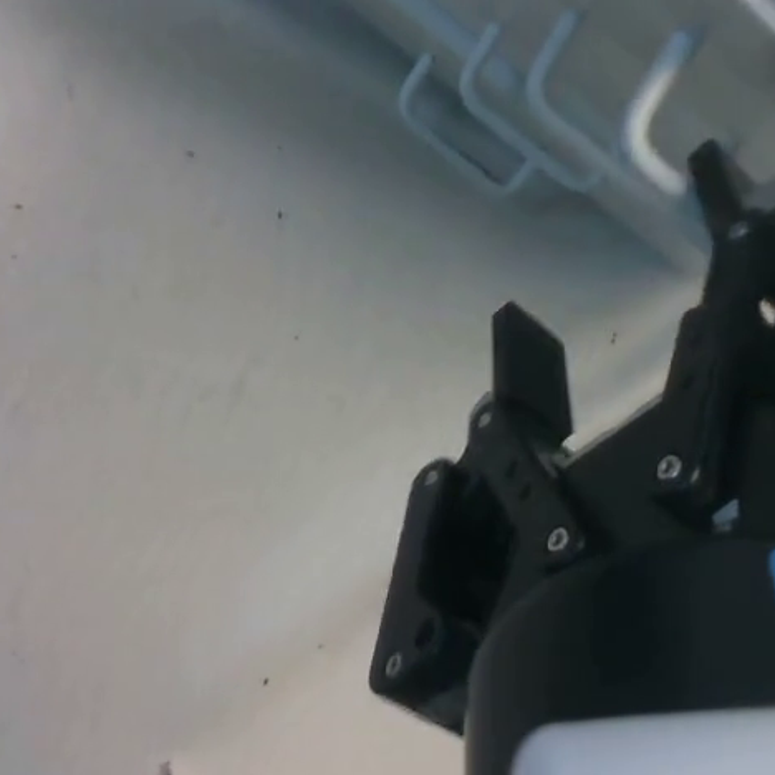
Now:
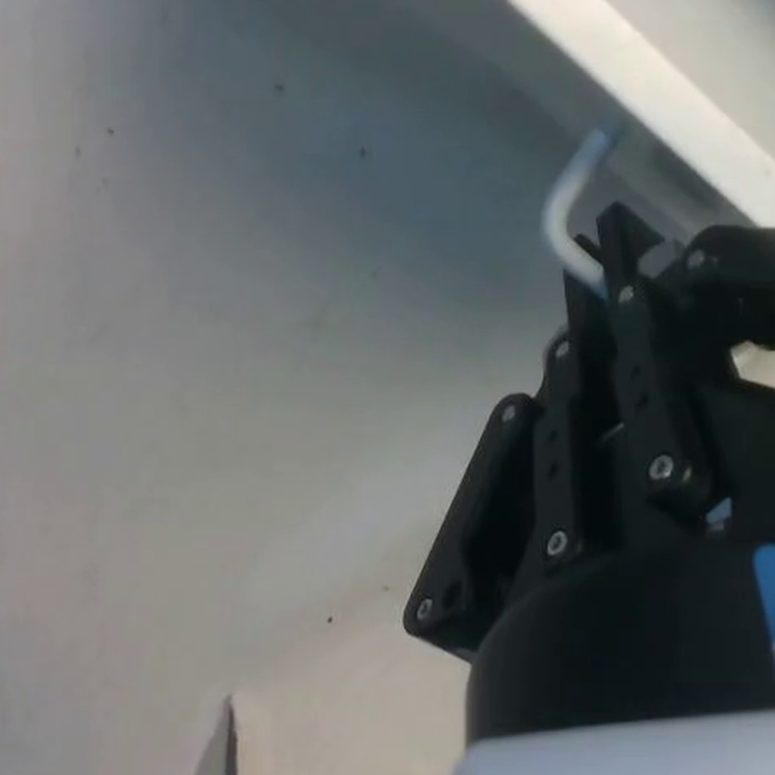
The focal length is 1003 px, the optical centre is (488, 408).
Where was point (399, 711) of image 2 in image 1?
[341, 766]
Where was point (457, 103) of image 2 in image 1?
[375, 166]
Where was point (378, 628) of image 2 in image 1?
[315, 686]
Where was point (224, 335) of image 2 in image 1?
[145, 405]
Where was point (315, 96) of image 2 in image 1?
[229, 164]
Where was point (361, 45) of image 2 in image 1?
[275, 112]
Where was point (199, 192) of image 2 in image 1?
[113, 264]
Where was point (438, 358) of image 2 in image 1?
[366, 417]
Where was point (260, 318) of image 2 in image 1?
[182, 387]
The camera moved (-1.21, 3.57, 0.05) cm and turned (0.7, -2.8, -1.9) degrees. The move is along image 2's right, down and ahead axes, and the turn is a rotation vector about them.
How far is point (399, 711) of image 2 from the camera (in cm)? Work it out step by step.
Same point in image 1: (341, 766)
Lens distortion: small
Corrected for the turn = (341, 766) rotated by (-0.7, 2.8, 1.9) degrees = (378, 773)
Parallax in y = 773 - 711 = 62 px
Pixels from centre = 773 - 408 = 365 px
Depth = (focal length × move down - pixels from centre × move ahead) / parallax = (1003 × 3.57 - 365 × 0.05) / 62 = (3580.71 - 18.25) / 62 = 3562.46 / 62 = 57.5 cm
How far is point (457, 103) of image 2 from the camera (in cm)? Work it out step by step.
Same point in image 1: (375, 166)
Lens distortion: small
Corrected for the turn = (375, 166) rotated by (-0.7, 2.8, 1.9) degrees = (432, 177)
Parallax in y = 177 - 103 = 74 px
Pixels from centre = 177 - 408 = -231 px
Depth = (focal length × move down - pixels from centre × move ahead) / parallax = (1003 × 3.57 - (-231) × 0.05) / 74 = (3580.71 - (-11.55)) / 74 = 3592.26 / 74 = 48.5 cm
